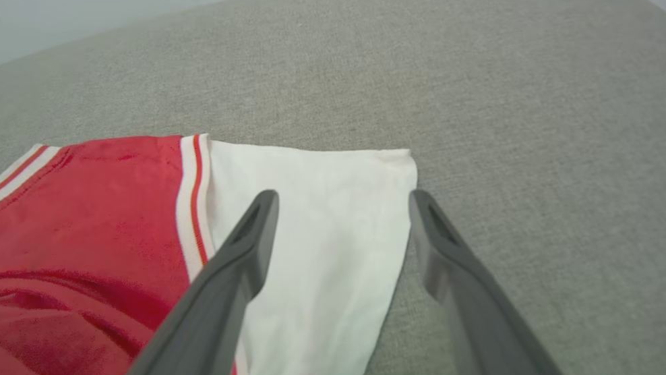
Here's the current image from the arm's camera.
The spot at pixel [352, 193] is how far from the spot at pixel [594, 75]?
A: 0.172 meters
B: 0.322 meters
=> A
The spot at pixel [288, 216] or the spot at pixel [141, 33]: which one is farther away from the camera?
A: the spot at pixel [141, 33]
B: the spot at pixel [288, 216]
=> A
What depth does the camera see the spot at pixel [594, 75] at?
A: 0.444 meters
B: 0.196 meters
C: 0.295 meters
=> B
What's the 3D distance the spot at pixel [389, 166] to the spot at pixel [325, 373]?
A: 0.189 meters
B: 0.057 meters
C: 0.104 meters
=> C
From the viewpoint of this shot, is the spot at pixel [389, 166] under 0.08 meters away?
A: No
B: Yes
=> A
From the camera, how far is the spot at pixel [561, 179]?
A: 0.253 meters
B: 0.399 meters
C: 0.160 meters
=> C
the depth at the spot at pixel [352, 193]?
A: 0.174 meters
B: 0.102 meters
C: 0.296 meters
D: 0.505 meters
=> A
